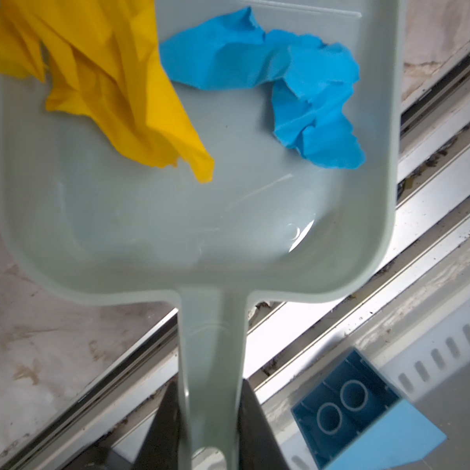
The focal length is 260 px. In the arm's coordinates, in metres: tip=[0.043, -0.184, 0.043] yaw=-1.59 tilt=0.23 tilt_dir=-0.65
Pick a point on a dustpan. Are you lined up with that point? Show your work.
Dustpan: pixel (115, 230)
Spot straight below the gripper: (203, 401)
Error right in the image ≈ -0.030 m
Error up in the image ≈ 0.052 m
Image right, in the arm's axes = (cos(yaw), sin(yaw)) = (cos(-1.59), sin(-1.59)) = (-0.019, -1.000)
Image up, in the arm's axes = (-sin(yaw), cos(yaw)) = (1.000, -0.019)
Move = error right * image right + error up * image up = -0.030 * (-0.019, -1.000) + 0.052 * (1.000, -0.019) = (0.053, 0.029) m
Target = tip + move = (0.043, -0.184) + (0.053, 0.029) = (0.096, -0.155) m
Distance to move = sqrt(0.053^2 + 0.029^2) = 0.060 m
Lined up (within 0.02 m)? 0.060 >= 0.02, so no
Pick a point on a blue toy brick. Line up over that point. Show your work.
Blue toy brick: pixel (363, 429)
Spot straight below the gripper: (203, 401)
Error right in the image ≈ 0.071 m
Error up in the image ≈ -0.027 m
Image right, in the arm's axes = (cos(yaw), sin(yaw)) = (cos(-1.59), sin(-1.59)) = (-0.019, -1.000)
Image up, in the arm's axes = (-sin(yaw), cos(yaw)) = (1.000, -0.019)
Move = error right * image right + error up * image up = 0.071 * (-0.019, -1.000) + (-0.027) * (1.000, -0.019) = (-0.028, -0.070) m
Target = tip + move = (0.043, -0.184) + (-0.028, -0.070) = (0.015, -0.254) m
Distance to move = sqrt((-0.028)^2 + (-0.070)^2) = 0.075 m
Lined up before the move (within 0.02 m)? 0.075 >= 0.02, so no
